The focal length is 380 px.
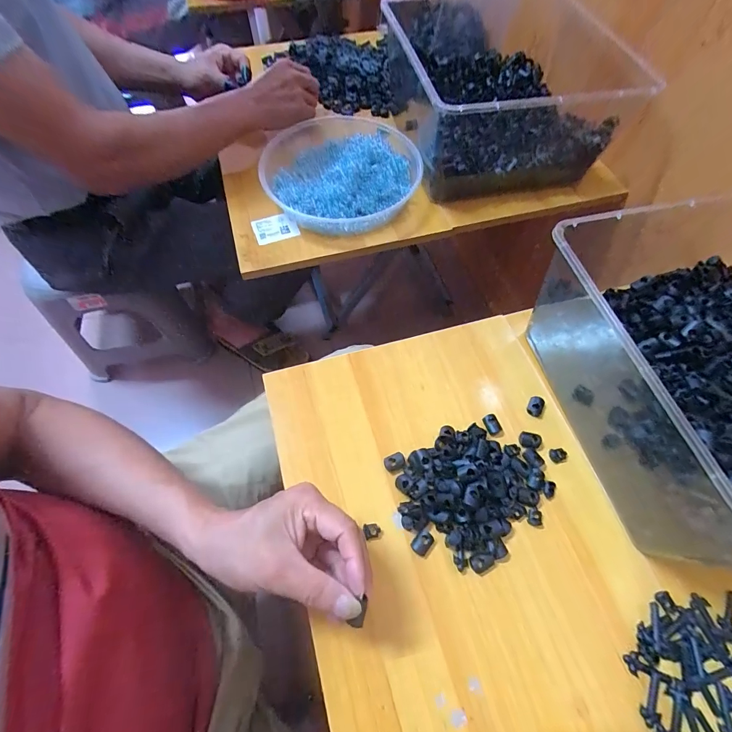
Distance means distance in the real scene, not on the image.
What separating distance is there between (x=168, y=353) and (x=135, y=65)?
1.894ft

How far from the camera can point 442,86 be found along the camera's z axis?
663 mm

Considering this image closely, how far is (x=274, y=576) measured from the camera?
251 millimetres

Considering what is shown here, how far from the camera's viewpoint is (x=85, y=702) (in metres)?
0.23

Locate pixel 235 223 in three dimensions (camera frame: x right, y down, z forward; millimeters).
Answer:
(-182, -198, 525)

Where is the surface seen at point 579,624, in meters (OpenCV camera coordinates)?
(0.180, 0.218, 0.318)

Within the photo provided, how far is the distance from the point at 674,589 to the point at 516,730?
18.0cm

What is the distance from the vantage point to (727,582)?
0.33 metres

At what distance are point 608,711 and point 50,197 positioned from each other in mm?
815

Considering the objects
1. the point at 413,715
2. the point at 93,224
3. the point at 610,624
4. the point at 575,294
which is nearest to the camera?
the point at 413,715

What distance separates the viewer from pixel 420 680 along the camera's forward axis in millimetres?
298

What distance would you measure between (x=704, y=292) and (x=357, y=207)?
1.384ft

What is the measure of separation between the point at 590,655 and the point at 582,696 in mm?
29

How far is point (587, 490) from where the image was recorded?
367 millimetres

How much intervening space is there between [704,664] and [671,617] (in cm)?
3.5

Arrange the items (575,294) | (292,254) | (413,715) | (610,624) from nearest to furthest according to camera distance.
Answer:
1. (413,715)
2. (610,624)
3. (575,294)
4. (292,254)

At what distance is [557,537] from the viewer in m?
0.35

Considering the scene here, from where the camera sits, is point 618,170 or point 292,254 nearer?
point 292,254

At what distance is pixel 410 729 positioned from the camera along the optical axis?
281 mm

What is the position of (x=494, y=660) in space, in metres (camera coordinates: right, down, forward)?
(0.104, 0.238, 0.305)

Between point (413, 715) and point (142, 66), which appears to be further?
point (142, 66)

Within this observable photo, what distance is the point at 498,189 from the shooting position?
573 mm

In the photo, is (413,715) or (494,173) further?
(494,173)
